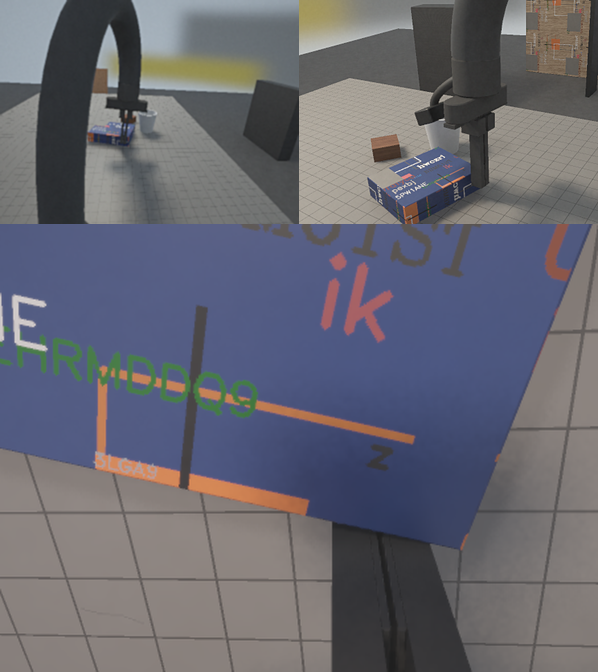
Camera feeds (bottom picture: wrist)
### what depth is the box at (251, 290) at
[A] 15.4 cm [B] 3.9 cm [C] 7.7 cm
C

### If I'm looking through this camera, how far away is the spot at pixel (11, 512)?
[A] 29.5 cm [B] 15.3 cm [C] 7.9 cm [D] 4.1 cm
B

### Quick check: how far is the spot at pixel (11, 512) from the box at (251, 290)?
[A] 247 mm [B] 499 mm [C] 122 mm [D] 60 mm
C

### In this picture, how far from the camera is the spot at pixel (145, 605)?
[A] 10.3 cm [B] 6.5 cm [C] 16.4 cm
C

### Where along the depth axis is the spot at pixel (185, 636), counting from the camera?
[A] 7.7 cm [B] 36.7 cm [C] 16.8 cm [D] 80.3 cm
C

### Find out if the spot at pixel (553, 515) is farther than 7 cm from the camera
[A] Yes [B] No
A

